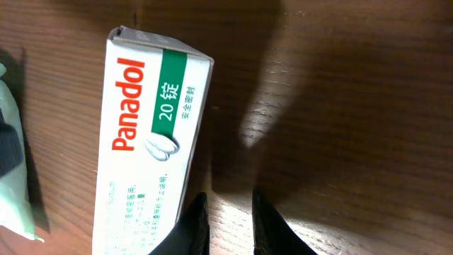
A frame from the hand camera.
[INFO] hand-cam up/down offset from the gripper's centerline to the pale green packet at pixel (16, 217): 50 mm down
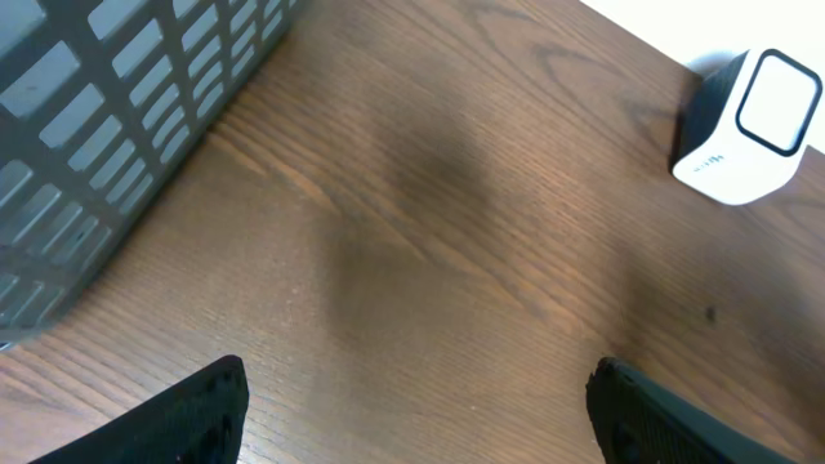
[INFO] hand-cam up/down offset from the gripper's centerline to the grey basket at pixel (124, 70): 58 mm up
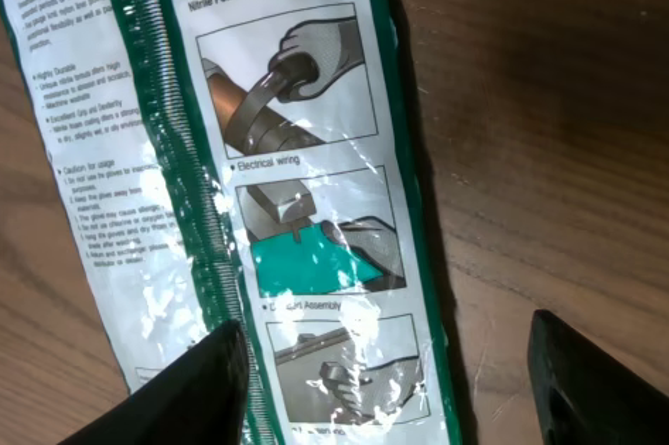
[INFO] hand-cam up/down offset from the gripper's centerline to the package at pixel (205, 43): 54 mm up
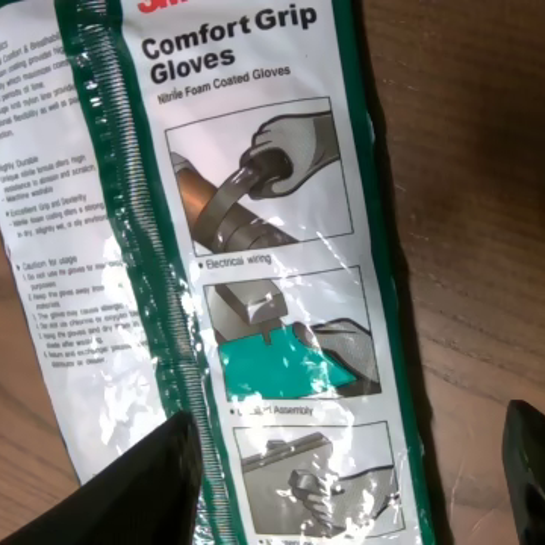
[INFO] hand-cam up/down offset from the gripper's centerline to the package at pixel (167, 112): 54 mm up
